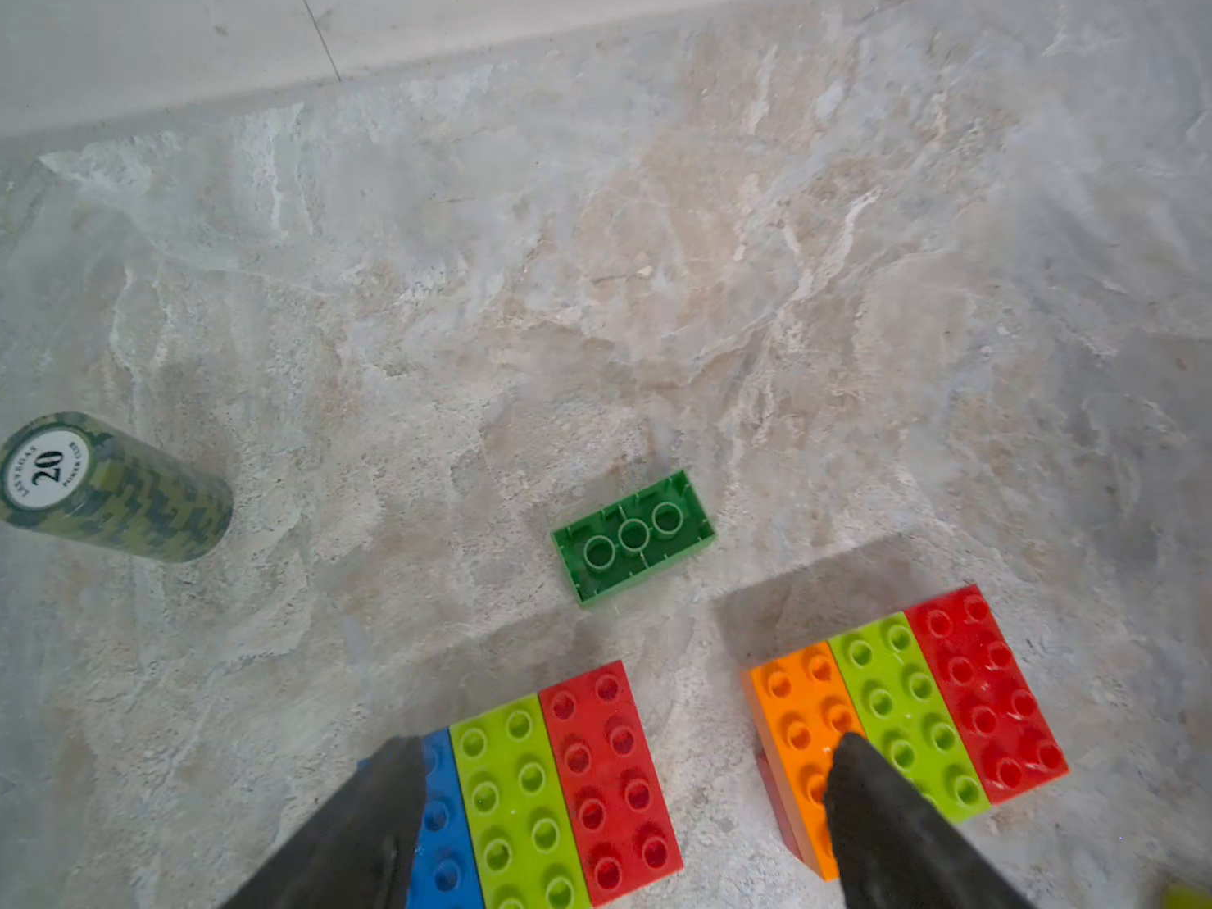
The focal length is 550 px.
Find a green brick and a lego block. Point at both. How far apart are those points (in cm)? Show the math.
Green brick: pixel (525, 849), depth: about 17.4 cm
Lego block: pixel (624, 832), depth: about 17.7 cm
Gap across the image: about 3.1 cm
Depth gap = 17.7 - 17.4 = 0.3 cm
Straight-line distance = sqrt(gap across the image^2 + depth gap^2) = sqrt(3.1^2 + 0.3^2) = 3.1 cm
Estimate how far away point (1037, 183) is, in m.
0.32
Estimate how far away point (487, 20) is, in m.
0.36
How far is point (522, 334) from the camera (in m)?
0.28
